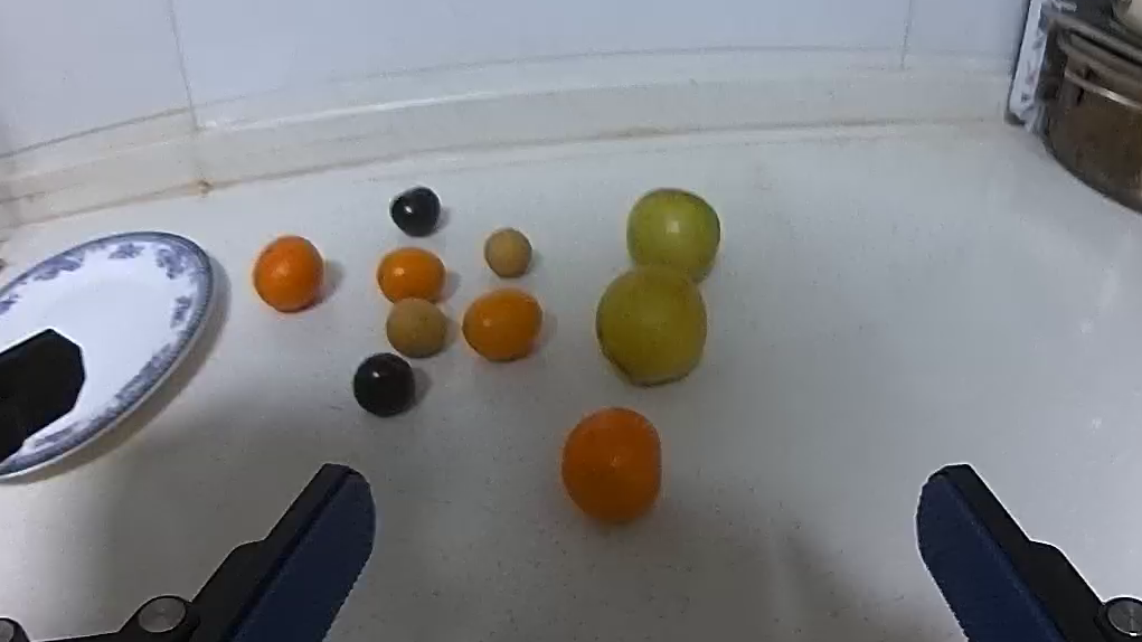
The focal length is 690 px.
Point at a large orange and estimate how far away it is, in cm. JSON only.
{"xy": [613, 449], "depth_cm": 22.8}
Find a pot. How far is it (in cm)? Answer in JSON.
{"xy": [1123, 125], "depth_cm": 43.7}
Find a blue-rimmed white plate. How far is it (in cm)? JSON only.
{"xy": [134, 298], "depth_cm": 33.2}
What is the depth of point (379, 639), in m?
0.19
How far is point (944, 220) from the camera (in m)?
0.43
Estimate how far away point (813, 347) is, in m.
0.33
